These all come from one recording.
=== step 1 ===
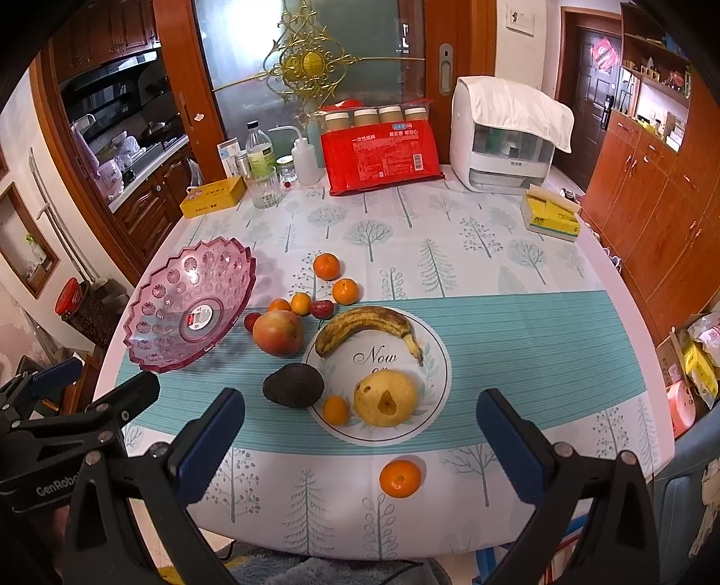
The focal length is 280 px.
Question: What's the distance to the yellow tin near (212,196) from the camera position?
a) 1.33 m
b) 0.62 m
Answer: b

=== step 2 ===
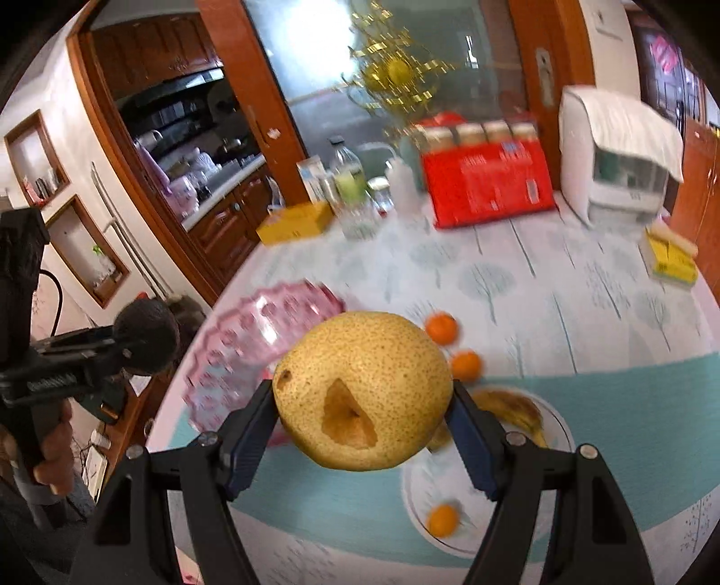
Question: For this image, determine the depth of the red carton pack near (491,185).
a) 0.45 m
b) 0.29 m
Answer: a

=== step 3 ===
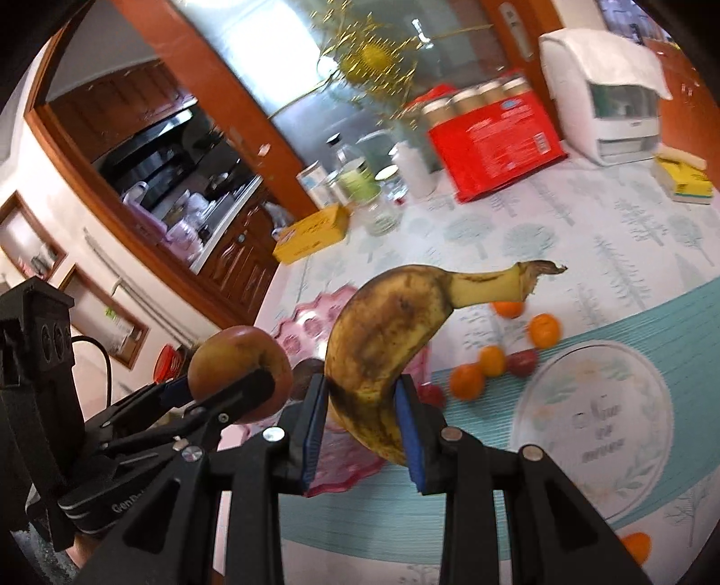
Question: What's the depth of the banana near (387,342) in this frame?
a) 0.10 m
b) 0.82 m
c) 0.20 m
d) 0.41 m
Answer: a

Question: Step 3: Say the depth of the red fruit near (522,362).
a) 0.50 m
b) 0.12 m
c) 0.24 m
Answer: c

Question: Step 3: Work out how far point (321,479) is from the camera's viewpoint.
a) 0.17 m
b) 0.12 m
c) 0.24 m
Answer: c

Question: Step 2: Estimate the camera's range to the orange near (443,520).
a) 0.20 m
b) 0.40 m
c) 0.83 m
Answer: a

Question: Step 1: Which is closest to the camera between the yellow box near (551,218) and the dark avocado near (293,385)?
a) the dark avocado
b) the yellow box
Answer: a

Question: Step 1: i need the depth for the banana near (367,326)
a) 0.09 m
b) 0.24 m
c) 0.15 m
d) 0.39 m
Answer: d

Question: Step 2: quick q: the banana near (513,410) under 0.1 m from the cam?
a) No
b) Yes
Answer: a

